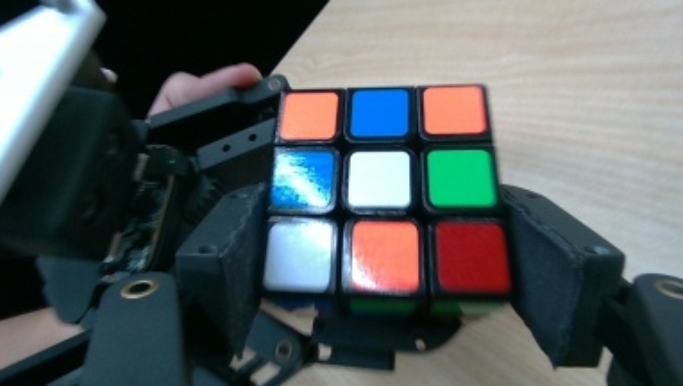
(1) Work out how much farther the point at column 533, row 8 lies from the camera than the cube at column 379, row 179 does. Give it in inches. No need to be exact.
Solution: 6 inches
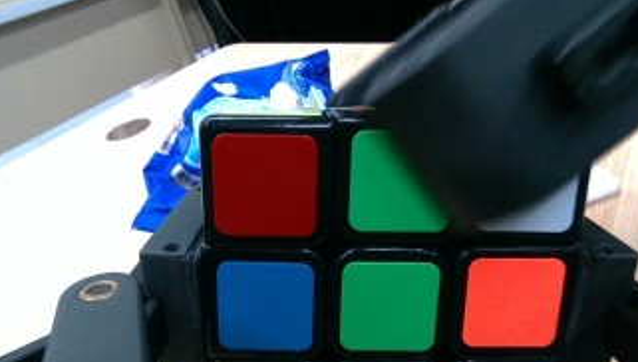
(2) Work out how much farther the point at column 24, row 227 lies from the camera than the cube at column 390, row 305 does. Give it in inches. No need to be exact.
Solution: 10 inches
